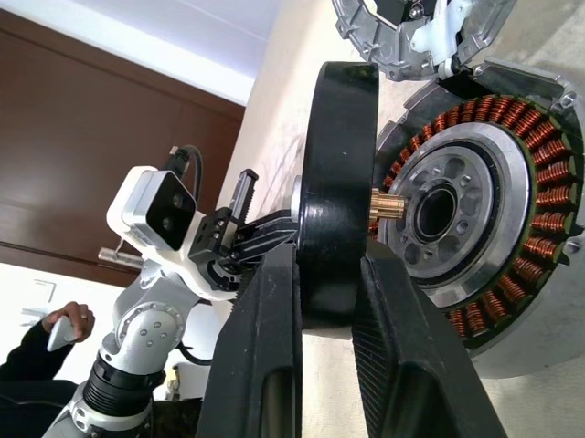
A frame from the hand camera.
What's the camera's distance to pixel x=422, y=336?
Options: 62 millimeters | 93 millimeters
62 millimeters
Compute the depth of pixel x=554, y=121 in camera coordinates.
Options: 110 millimeters | 60 millimeters
110 millimeters
Range to pixel x=564, y=386?
Options: 59 millimeters | 197 millimeters | 32 millimeters | 108 millimeters
108 millimeters
Depth-wise, pixel x=161, y=232 or pixel x=313, y=109: which comes first?
Options: pixel x=313, y=109 | pixel x=161, y=232
pixel x=313, y=109
